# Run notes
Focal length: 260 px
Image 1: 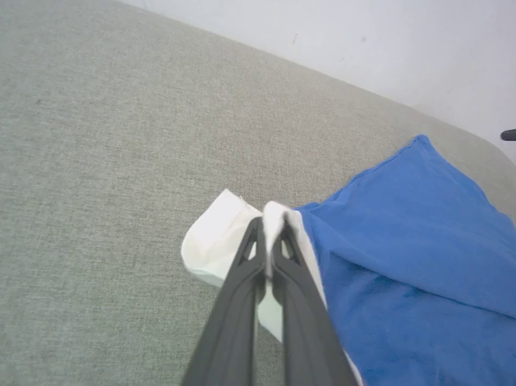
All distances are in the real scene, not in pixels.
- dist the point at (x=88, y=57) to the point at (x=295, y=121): 20.5 cm.
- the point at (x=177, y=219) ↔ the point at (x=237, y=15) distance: 44.1 cm.
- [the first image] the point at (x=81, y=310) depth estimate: 14.7 cm.
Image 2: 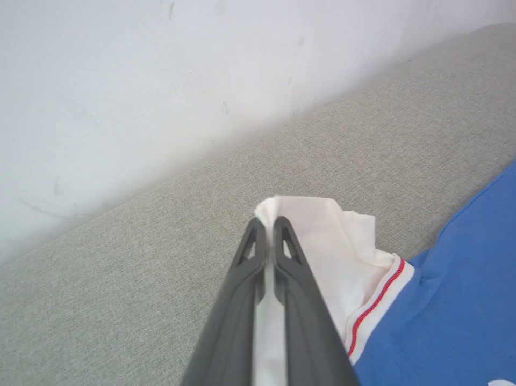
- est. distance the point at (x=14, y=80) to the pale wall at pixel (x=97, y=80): 6.5 cm.
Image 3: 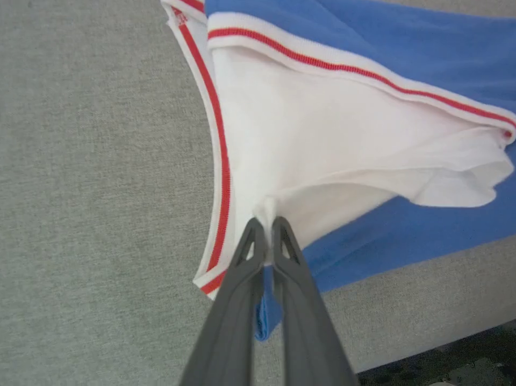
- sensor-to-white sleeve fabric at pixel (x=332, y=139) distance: 13.5 cm.
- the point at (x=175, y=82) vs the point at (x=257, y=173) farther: The point at (x=175, y=82).
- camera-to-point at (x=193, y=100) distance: 15.3 cm.
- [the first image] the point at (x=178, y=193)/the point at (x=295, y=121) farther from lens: The point at (x=295, y=121).
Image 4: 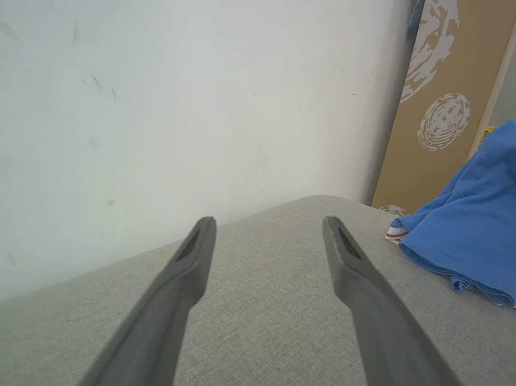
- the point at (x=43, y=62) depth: 30.6 cm.
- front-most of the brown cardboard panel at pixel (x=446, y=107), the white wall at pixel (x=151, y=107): The white wall.
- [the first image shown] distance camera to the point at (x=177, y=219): 18.3 cm.
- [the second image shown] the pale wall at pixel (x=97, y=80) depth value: 27.0 cm.
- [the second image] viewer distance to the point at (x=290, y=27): 31.6 cm.
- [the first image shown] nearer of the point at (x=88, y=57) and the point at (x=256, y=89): The point at (x=88, y=57).
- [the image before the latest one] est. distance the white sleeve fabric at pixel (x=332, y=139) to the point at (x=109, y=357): 15.7 cm.
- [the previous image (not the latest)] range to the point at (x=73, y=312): 13.6 cm.
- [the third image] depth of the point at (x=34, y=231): 13.8 cm.
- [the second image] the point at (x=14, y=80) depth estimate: 23.9 cm.
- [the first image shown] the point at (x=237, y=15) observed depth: 46.6 cm.
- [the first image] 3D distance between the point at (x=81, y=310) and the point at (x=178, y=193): 8.6 cm.
